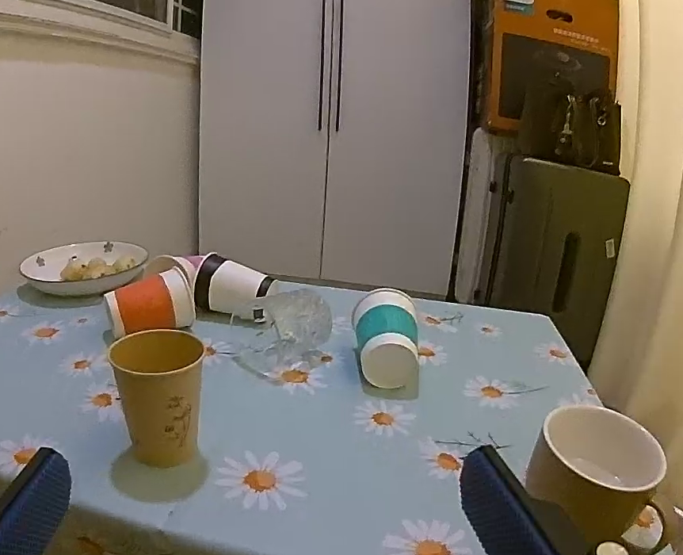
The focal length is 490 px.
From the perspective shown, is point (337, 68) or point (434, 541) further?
point (337, 68)

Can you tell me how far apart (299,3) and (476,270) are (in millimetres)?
1149

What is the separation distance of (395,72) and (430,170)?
0.375m

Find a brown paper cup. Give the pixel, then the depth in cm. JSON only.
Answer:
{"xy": [159, 396], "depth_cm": 29.5}

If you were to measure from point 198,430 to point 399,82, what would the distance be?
1.565 meters

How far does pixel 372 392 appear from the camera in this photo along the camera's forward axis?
1.503 ft

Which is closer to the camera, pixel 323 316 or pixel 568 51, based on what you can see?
pixel 323 316

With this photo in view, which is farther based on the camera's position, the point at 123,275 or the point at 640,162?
the point at 640,162

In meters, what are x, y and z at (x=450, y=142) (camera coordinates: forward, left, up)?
(1.695, -0.404, 0.489)

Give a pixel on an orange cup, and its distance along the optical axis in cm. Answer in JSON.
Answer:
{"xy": [149, 301], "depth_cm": 49.8}

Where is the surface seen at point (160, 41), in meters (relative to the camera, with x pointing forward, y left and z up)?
(1.421, 0.573, 0.811)

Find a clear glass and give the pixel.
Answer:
[292,326]

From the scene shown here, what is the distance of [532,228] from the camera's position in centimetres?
125.4

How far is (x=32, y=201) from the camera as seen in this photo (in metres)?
0.953

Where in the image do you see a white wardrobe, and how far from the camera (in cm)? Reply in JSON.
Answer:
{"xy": [330, 71], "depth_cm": 167.1}

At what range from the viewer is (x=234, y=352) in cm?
50.7

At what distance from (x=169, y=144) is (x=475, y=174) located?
1090 mm

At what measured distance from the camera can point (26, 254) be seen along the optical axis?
3.139 feet

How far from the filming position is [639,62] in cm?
110.2

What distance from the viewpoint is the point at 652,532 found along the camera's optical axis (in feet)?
0.898

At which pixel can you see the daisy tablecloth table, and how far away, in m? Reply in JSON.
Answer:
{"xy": [348, 476], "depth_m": 0.339}

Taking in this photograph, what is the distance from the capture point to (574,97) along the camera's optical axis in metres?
1.153

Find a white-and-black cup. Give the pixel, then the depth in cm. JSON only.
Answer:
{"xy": [231, 282], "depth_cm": 57.0}
